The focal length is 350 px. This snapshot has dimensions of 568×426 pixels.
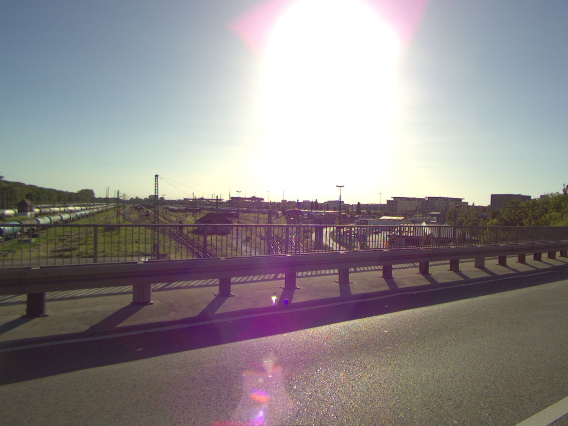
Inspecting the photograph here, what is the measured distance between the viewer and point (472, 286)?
769 cm

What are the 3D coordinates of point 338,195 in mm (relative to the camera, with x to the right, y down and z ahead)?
(6844, -2040, 43163)

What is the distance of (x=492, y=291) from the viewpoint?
7099 millimetres

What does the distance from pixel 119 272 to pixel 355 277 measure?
478 centimetres

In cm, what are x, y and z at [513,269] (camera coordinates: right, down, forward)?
(664, 156, 984)

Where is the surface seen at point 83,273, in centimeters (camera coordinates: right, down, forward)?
(-276, 80, 492)

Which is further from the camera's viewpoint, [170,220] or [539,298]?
[170,220]

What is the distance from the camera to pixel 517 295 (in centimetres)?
670

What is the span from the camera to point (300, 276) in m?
7.56

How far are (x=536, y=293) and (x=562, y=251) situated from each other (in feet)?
30.6

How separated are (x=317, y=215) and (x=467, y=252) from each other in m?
18.3

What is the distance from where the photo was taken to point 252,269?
6126 mm

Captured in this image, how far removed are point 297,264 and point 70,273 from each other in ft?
11.8

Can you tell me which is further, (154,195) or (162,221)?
(154,195)

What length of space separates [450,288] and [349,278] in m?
2.19

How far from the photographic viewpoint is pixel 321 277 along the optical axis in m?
7.49

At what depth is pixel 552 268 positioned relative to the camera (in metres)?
10.4

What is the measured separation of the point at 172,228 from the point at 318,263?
3.65 m

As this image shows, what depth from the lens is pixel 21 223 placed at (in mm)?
6963

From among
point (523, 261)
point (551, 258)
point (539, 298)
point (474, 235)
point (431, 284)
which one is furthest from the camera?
point (474, 235)

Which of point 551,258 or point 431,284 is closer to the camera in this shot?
point 431,284

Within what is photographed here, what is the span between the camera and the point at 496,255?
35.8 feet

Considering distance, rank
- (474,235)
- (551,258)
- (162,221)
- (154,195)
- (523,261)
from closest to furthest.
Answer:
(162,221) < (523,261) < (551,258) < (474,235) < (154,195)
